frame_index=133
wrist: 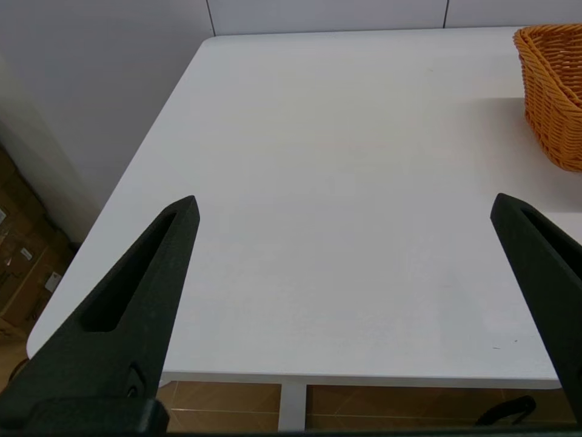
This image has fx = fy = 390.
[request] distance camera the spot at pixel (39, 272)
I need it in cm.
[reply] 112.8 centimeters.
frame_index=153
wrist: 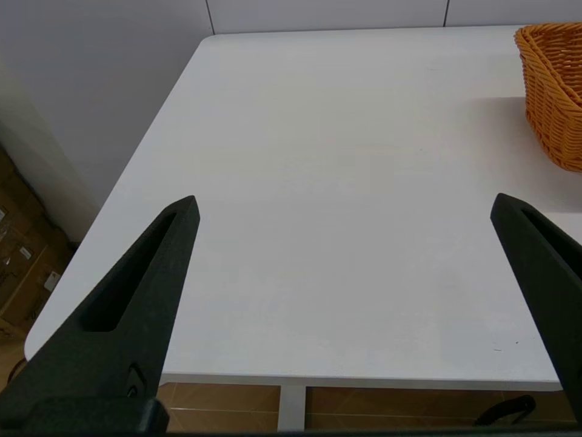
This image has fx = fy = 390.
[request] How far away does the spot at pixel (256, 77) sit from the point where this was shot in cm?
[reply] 55.9 centimeters.
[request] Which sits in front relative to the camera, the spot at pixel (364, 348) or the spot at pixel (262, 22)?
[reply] The spot at pixel (364, 348).
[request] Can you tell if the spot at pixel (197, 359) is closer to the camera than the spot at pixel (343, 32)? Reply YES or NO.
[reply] YES.
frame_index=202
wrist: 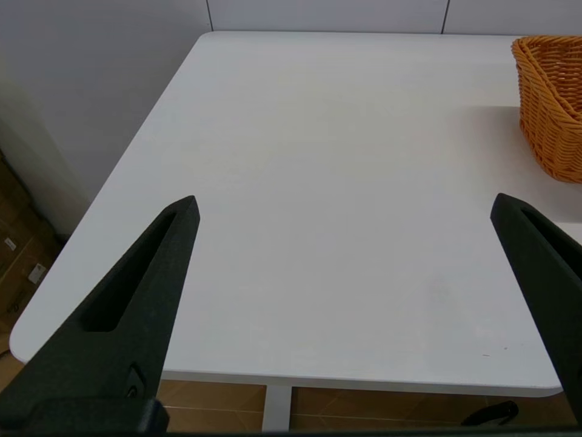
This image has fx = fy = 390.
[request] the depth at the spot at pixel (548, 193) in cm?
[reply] 37.6 centimeters.
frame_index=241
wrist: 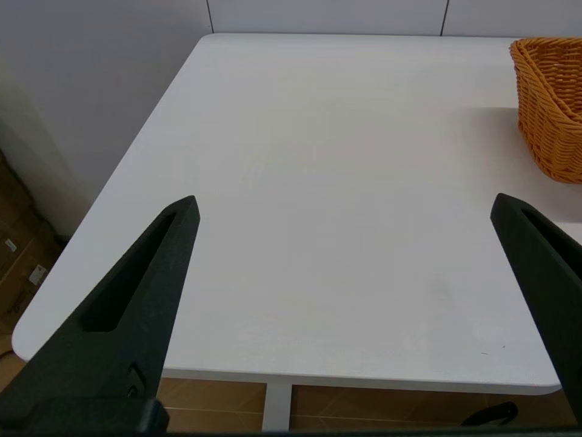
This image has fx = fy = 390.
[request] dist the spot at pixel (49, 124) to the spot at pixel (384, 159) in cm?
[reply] 76.5 centimeters.
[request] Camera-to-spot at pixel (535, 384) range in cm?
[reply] 25.4 centimeters.
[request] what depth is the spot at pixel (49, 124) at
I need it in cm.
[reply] 86.6 centimeters.
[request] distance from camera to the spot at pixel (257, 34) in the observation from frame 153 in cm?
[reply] 65.9 centimeters.
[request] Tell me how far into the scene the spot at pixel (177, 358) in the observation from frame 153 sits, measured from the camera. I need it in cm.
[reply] 28.6 centimeters.
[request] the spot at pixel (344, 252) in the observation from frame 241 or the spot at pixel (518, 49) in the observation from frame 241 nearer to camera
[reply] The spot at pixel (344, 252) in the observation from frame 241.
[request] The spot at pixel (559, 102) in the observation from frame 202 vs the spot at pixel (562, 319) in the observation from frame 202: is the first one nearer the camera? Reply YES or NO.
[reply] NO.
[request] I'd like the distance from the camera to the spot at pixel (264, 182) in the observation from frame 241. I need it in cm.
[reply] 40.8 centimeters.
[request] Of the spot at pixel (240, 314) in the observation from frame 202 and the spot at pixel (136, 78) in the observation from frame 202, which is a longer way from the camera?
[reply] The spot at pixel (136, 78) in the observation from frame 202.
